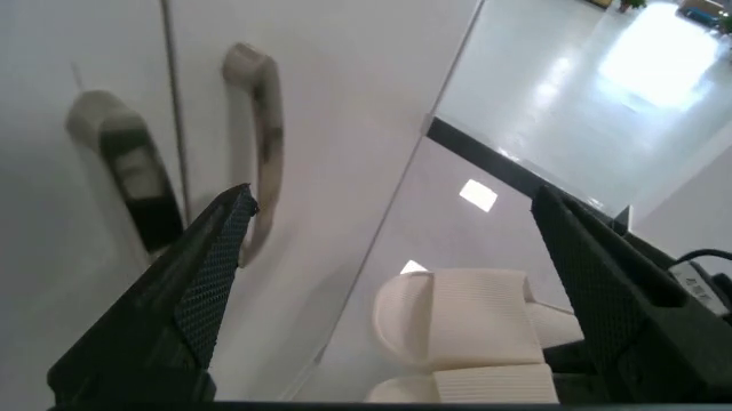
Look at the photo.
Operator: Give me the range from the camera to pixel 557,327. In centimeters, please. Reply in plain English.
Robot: The range from the camera to pixel 557,327 is 34 cm.
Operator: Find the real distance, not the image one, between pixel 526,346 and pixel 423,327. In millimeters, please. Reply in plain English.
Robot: From pixel 526,346 to pixel 423,327 it is 74 mm.
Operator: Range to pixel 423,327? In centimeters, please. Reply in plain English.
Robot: The estimated depth of pixel 423,327 from the camera is 29 cm.
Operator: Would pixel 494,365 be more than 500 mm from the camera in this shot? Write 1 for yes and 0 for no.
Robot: 0
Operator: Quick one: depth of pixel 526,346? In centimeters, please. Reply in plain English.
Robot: Along the camera's viewing axis, pixel 526,346 is 26 cm out.
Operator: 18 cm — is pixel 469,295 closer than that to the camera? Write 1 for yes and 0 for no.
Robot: 0
